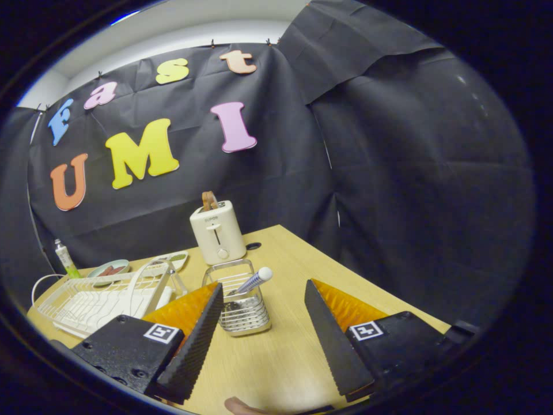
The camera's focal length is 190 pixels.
<question>please estimate depth for the toaster at (217, 231)
Report lengths in cm. Just the number.</question>
<answer>44.4</answer>
<question>Can you tell how far the pale wooden table at (287, 259) is from the camera, in cm? Just the number.</question>
<answer>41.0</answer>
<question>How far does the surface at (381, 210) lie from the point of view of this shot, in cm? Just the number.</question>
<answer>65.1</answer>
<question>How far off is the basket at (242, 308) from whoever took this picture, in cm? Just the number.</question>
<answer>19.8</answer>
<question>If you measured from the camera, would the surface at (288, 331) or the surface at (349, 144) be closer?</question>
<answer>surface at (288, 331)</answer>
